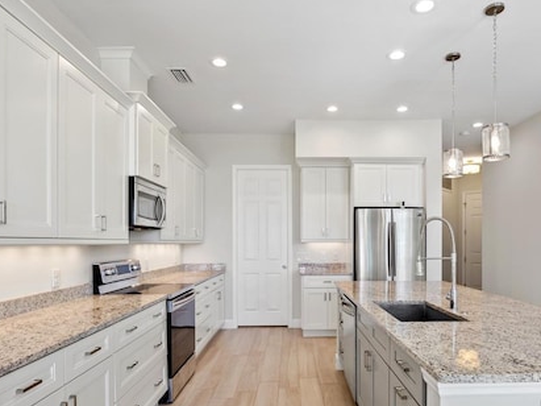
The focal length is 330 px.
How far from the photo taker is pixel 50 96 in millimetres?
1987

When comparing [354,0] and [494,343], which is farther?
[354,0]

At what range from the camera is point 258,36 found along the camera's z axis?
2701 millimetres

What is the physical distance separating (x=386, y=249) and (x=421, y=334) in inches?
115

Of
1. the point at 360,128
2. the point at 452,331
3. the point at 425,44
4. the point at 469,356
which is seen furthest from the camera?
the point at 360,128

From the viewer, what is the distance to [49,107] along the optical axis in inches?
77.6

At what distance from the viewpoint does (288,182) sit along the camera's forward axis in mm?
5131

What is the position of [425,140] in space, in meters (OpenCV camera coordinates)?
(2.14, -0.83, 4.39)

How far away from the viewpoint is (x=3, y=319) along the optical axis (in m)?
1.87

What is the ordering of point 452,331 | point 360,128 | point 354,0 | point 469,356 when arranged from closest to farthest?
point 469,356 → point 452,331 → point 354,0 → point 360,128

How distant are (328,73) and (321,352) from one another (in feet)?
10.1

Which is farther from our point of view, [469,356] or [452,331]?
[452,331]

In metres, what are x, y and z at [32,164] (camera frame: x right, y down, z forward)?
(-1.19, -0.18, 1.82)

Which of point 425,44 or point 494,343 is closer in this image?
point 494,343

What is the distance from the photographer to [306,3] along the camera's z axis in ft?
7.55

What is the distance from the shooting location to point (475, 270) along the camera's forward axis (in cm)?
675

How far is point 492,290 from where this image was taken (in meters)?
4.86

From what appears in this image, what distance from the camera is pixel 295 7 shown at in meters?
2.35

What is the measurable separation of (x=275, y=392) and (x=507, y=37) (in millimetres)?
3522

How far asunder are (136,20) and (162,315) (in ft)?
7.17

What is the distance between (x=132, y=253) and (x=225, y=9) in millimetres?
2468

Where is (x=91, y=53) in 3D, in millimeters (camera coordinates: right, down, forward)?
(-1411, -1174, 2930)

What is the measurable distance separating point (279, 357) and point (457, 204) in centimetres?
586
